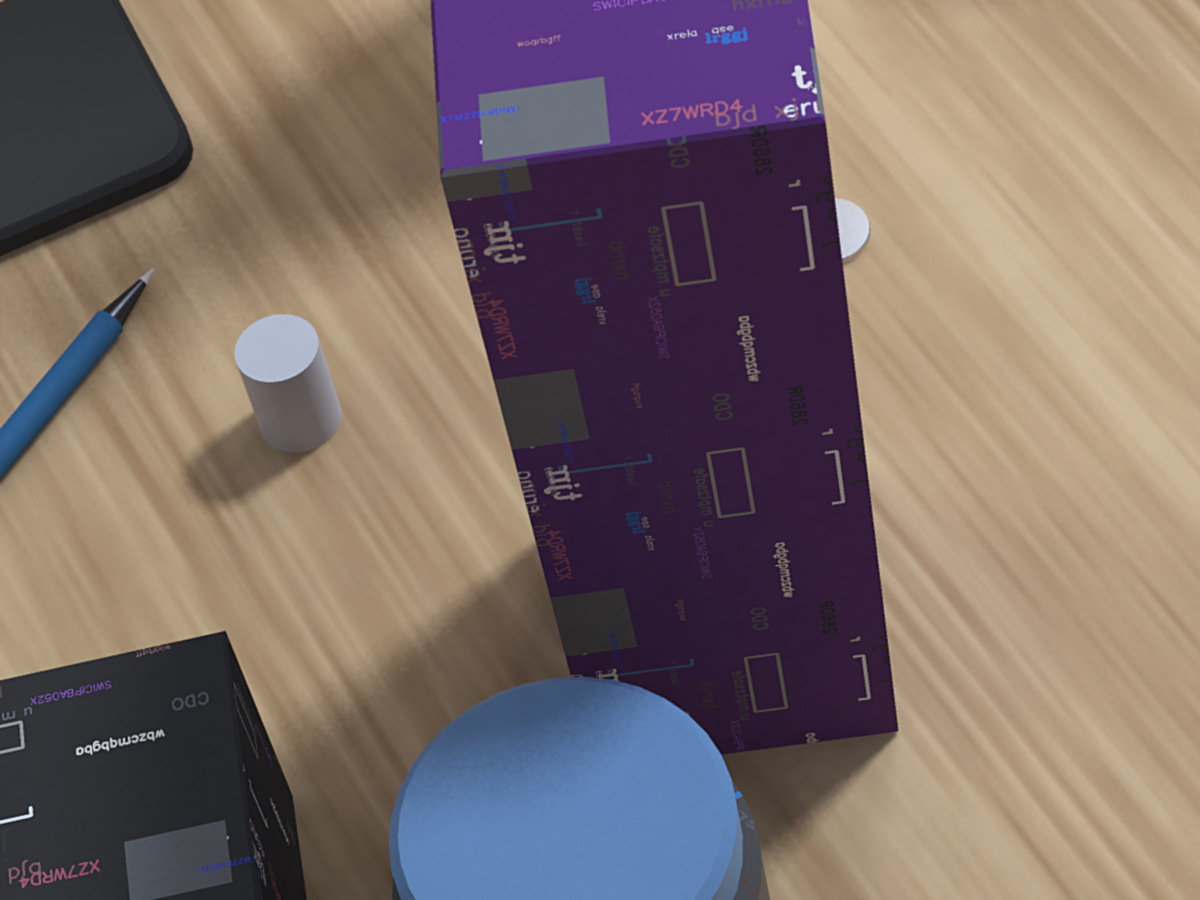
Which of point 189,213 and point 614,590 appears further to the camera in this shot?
point 189,213

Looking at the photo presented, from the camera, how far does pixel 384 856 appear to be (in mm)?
716

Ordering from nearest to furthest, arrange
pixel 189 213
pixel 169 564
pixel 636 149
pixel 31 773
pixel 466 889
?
1. pixel 636 149
2. pixel 466 889
3. pixel 31 773
4. pixel 169 564
5. pixel 189 213

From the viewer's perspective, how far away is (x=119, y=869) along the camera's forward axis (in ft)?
2.114

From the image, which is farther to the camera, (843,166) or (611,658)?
(843,166)

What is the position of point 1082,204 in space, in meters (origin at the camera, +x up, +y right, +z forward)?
(0.057, 0.112, 0.794)

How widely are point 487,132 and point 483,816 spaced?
0.125 meters

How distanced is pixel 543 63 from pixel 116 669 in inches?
6.61

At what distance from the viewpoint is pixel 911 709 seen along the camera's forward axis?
72.0 centimetres

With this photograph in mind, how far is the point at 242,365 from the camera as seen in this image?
764mm

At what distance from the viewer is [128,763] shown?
65.8 centimetres

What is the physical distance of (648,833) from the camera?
0.601 metres

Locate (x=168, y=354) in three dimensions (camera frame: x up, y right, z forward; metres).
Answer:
(0.023, -0.102, 0.804)

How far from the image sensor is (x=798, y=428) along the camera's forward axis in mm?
628

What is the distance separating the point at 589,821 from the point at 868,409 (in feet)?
0.624

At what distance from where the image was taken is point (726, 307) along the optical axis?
1.963ft

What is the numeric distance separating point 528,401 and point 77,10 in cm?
29.4
